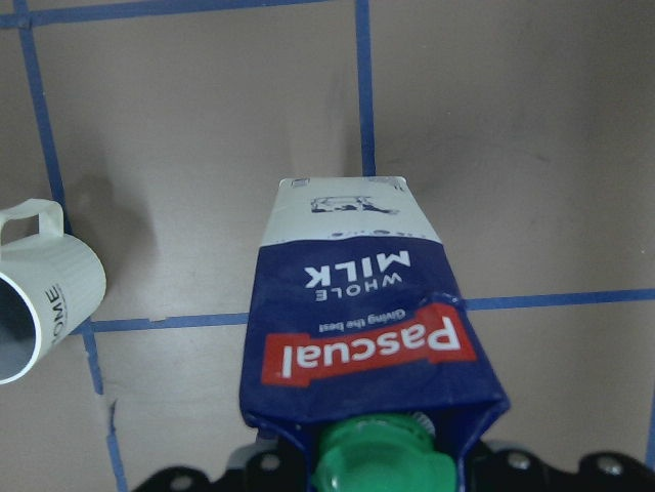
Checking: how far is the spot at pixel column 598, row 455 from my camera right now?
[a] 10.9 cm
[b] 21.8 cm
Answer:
[a] 10.9 cm
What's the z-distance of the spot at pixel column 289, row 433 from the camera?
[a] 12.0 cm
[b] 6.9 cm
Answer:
[a] 12.0 cm
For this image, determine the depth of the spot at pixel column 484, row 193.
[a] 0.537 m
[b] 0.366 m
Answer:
[b] 0.366 m
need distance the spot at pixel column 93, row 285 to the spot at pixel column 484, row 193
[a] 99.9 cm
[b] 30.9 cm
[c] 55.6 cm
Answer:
[b] 30.9 cm
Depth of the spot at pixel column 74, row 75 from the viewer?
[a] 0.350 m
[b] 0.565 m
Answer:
[a] 0.350 m
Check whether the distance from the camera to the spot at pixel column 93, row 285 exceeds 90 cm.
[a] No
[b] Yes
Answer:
[a] No
